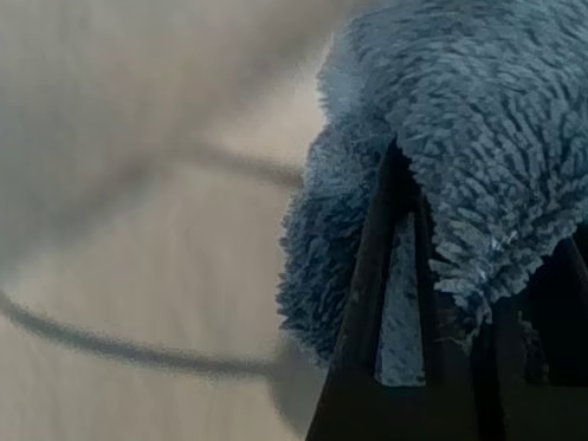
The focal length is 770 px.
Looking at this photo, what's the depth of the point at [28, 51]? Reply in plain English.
Close to 22.1cm.
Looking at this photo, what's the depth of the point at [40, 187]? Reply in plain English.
I'd say 23.4cm.
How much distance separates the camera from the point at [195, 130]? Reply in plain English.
Looks like 21.6cm.
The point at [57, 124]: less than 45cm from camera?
Yes.
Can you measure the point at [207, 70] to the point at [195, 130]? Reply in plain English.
About 1.7cm, straight-line.
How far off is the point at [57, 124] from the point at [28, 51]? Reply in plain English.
roughly 2.1cm
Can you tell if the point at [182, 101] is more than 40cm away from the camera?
No.
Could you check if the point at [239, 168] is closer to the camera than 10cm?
No.
